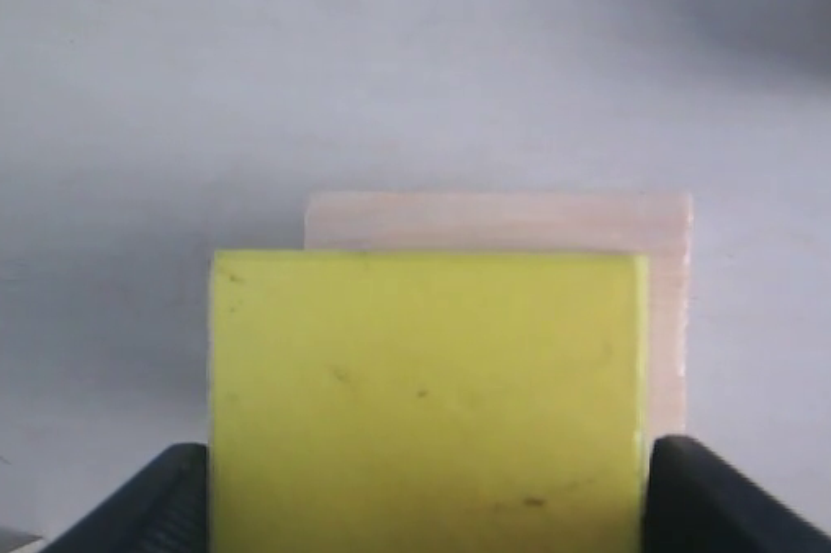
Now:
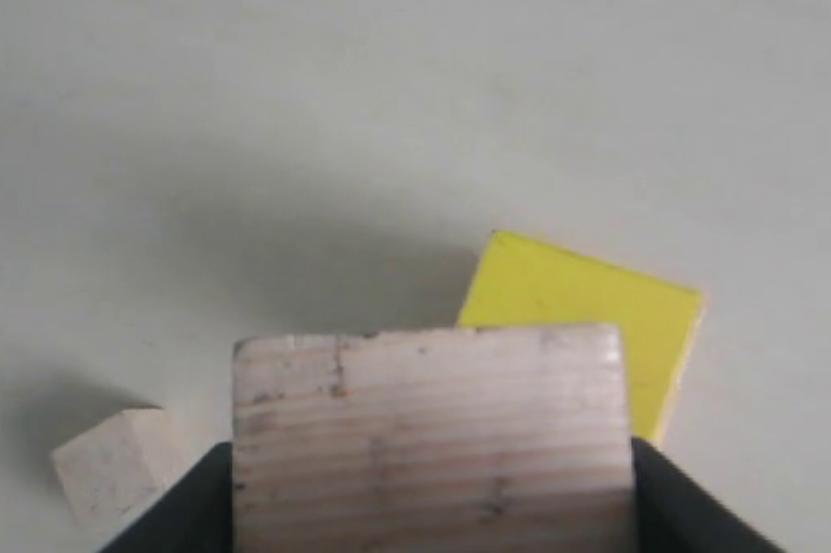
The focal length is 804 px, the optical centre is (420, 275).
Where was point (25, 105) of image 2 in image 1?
out of view
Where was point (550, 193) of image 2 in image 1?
[447, 100]
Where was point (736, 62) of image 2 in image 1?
out of view
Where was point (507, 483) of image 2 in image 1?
moved
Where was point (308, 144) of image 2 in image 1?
[111, 133]
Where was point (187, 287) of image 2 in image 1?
[22, 371]
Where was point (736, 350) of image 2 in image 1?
[780, 250]
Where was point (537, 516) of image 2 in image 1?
moved
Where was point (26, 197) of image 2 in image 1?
out of view
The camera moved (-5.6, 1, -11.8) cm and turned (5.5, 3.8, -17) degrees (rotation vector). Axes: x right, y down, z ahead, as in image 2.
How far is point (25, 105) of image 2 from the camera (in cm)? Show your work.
In image 1: out of view, so can't triangulate
Depth ≈ 43.7 cm
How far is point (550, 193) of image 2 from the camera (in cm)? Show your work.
In image 1: (447, 100)
Lens distortion: small
With the camera's turn undone = (447, 100) rotated by (-5.5, -3.8, 17) degrees = (432, 186)
Shift in x = 432 − 550 = -118 px
Pixels from centre = 432 − 420 = 12 px
Depth = (focal length × move right − pixels from centre × move ahead) ÷ shift = (804 × (-5.6) − 12 × (-11.8)) ÷ (-118) = (-4502.4 − (-141.6)) ÷ (-118) = -4360.8 ÷ (-118) = 37.0 cm
